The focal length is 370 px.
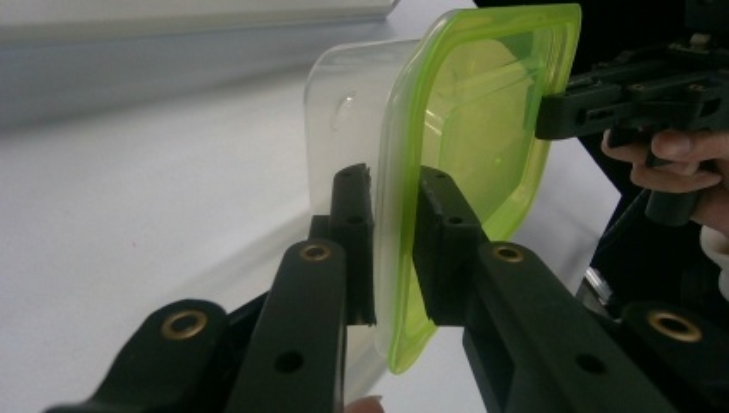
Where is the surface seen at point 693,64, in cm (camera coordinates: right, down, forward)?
(17.5, -7.5, 19.7)

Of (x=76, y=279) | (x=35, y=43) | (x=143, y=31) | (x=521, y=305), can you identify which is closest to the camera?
(x=521, y=305)

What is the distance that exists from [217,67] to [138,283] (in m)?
0.133

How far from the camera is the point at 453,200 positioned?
93mm

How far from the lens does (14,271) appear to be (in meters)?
0.134

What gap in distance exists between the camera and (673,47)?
208 mm

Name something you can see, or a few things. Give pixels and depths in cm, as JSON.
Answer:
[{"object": "lid", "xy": [480, 110], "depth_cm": 17.9}]

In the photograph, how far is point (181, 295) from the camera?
0.524ft

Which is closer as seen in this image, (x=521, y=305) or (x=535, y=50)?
(x=521, y=305)

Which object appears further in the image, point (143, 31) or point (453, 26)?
point (143, 31)

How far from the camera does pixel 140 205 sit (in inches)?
6.52

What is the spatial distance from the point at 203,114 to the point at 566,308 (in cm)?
19.8

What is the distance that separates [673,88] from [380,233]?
179 millimetres

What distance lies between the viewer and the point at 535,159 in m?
0.215

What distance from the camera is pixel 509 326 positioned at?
0.061 meters

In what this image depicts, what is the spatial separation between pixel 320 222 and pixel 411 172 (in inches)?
1.07

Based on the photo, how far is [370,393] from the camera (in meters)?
0.186

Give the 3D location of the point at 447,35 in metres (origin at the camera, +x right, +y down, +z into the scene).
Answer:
(0.022, -0.045, 0.097)
